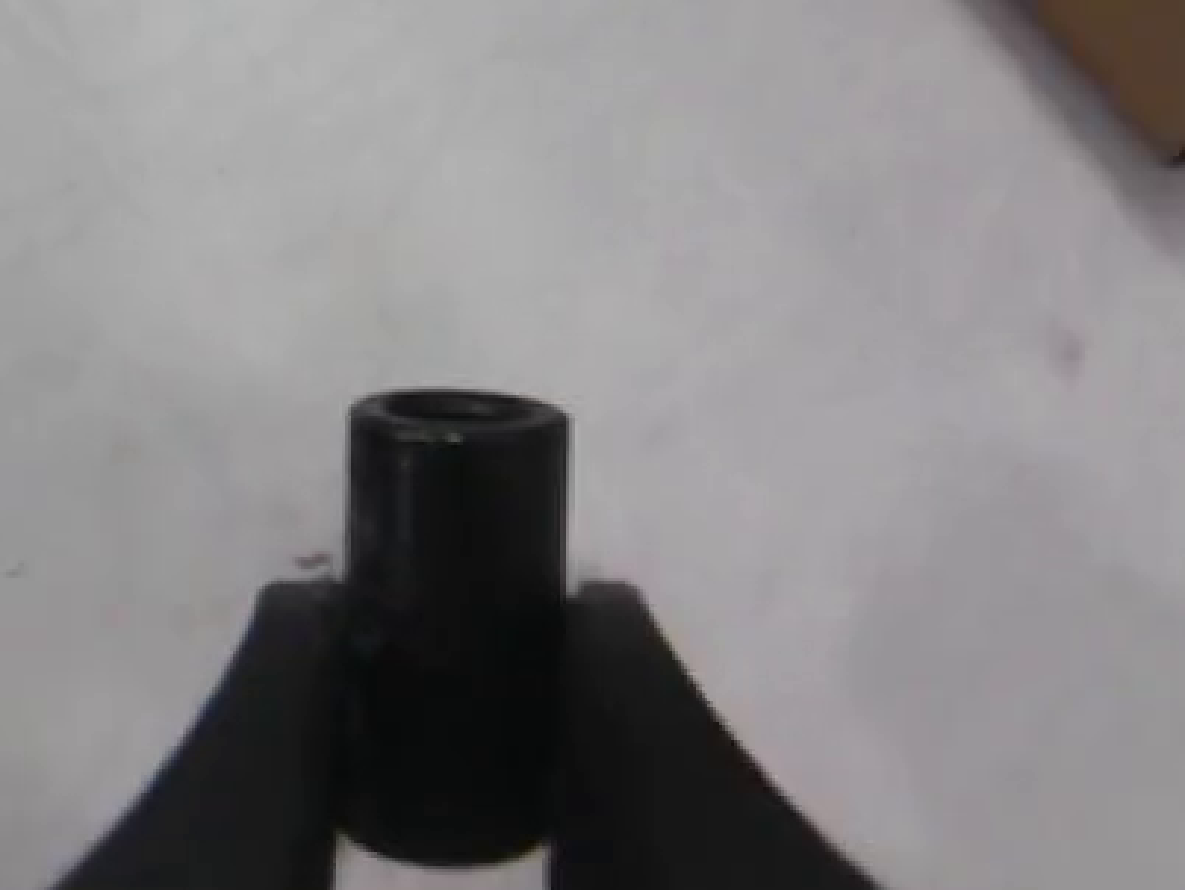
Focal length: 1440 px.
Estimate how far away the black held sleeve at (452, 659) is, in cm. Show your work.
Actual size ≈ 3.6 cm
Opposite edges: (446, 865), (460, 391)
Apparent size = sqrt((460 - 446)^2 + (865 - 391)^2) = 474 px
Distance from the camera = focal length * actual size / apparent size = 1440 * 3.6 / 474 = 10.9 cm
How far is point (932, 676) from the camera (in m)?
0.245
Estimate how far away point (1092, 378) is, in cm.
25.3
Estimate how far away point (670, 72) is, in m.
0.273
